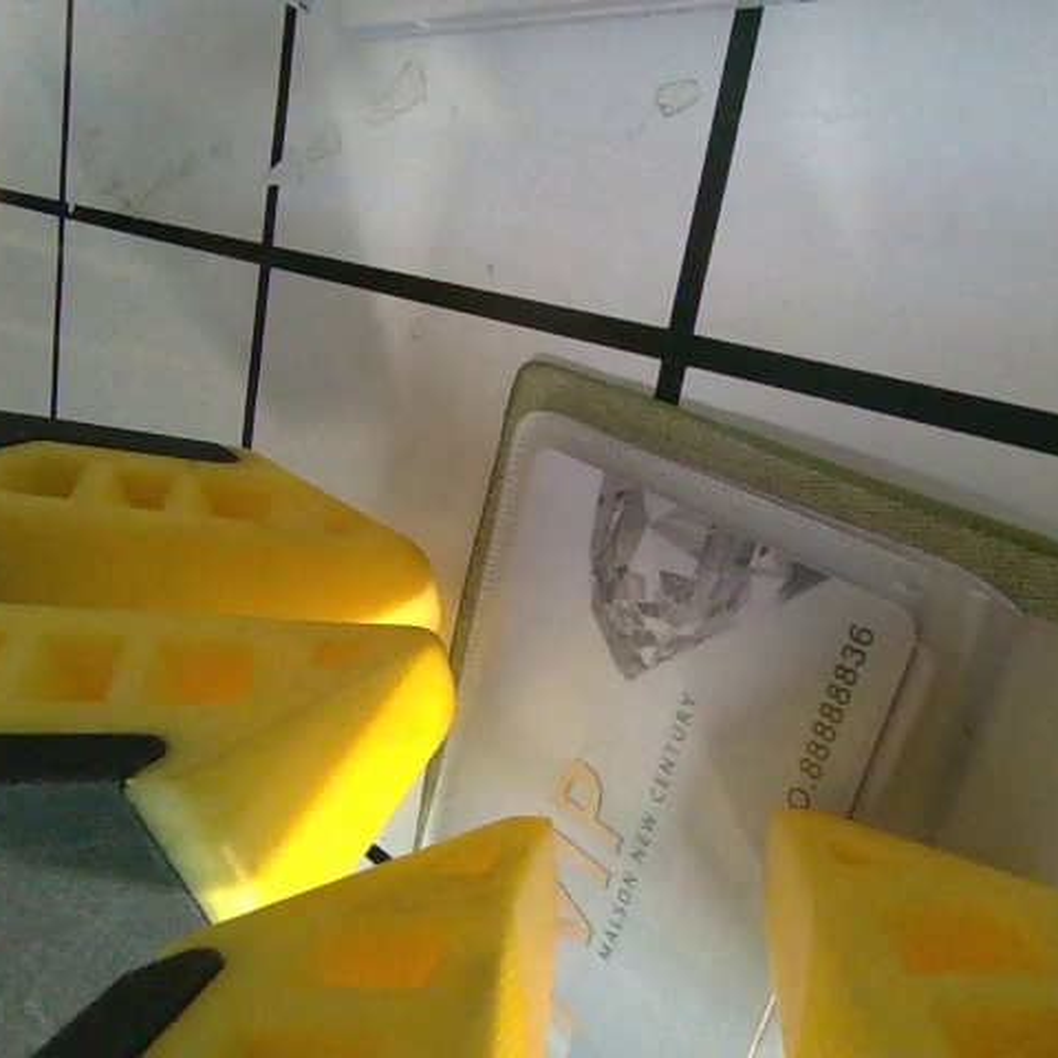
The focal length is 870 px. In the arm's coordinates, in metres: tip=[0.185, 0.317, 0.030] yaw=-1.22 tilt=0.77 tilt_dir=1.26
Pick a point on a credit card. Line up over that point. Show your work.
Credit card: pixel (708, 662)
Spot straight below the gripper: (721, 827)
Error right in the picture ~ -0.001 m
Error up in the picture ~ 0.020 m
Picture right, in the arm's axes = (cos(yaw), sin(yaw)) = (cos(-1.22), sin(-1.22)) = (0.344, -0.939)
Picture up, in the arm's axes = (-sin(yaw), cos(yaw)) = (0.939, 0.344)
Move = error right * picture right + error up * picture up = -0.001 * (0.344, -0.939) + 0.020 * (0.939, 0.344) = (0.018, 0.008) m
Goal = tip + move = (0.185, 0.317) + (0.018, 0.008) = (0.203, 0.325) m
Length of the move = sqrt(0.018**2 + 0.008**2) = 0.01970 m
Lined up already (within 0.02 m)? 0.01970 < 0.02, so yes
